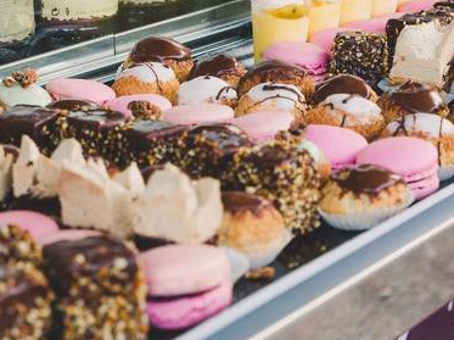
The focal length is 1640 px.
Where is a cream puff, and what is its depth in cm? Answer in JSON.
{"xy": [429, 133], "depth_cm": 77.6}
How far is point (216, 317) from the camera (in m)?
0.64
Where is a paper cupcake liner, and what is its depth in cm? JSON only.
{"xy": [364, 217], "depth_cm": 71.0}
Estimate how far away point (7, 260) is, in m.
0.61
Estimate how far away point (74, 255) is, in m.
0.61
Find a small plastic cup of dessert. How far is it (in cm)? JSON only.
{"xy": [278, 17], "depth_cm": 97.1}
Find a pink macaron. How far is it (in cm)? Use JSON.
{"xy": [185, 284], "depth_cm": 63.0}
